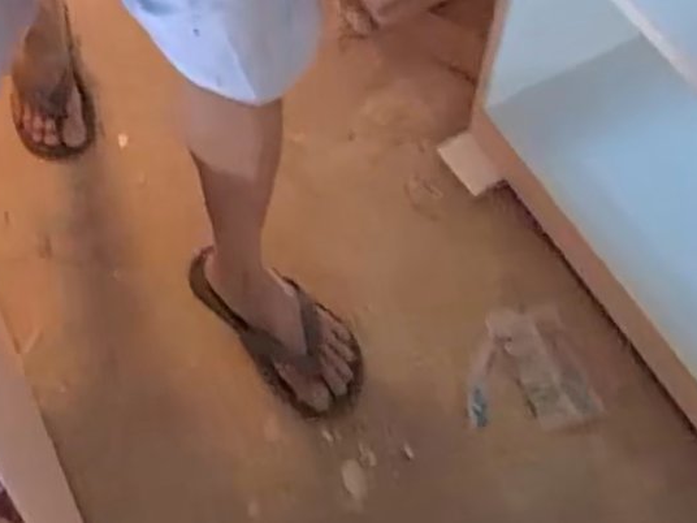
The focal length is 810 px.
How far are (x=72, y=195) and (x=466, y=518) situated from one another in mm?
678

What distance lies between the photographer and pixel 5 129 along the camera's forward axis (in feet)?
3.754

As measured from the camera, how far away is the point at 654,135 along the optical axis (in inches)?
43.76

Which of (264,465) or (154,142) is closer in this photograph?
(264,465)

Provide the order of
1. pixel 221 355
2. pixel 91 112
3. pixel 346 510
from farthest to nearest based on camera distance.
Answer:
pixel 91 112
pixel 221 355
pixel 346 510

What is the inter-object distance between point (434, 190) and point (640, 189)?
282mm

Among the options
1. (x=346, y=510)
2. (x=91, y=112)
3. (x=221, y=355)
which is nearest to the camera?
(x=346, y=510)

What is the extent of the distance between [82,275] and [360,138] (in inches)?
17.16

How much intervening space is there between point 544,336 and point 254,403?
0.371m

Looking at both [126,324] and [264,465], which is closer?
[264,465]

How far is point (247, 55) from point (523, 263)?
1.814ft

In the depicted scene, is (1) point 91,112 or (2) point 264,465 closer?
(2) point 264,465

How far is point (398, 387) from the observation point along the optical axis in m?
1.004

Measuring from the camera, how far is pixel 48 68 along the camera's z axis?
3.755 ft

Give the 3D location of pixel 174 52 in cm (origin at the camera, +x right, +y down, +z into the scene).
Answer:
(-14.8, -17.8, 69.1)

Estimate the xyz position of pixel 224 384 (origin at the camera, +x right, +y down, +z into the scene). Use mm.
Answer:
(-155, 153, 1014)

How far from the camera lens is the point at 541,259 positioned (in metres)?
1.075

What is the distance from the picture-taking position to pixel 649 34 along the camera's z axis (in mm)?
1105

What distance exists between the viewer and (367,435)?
3.201ft

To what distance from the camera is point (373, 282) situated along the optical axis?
1073 mm

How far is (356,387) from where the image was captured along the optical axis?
99.4cm

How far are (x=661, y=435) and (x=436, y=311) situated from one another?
307 millimetres

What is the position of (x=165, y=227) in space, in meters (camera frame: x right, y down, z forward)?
(-0.255, -0.048, 1.131)
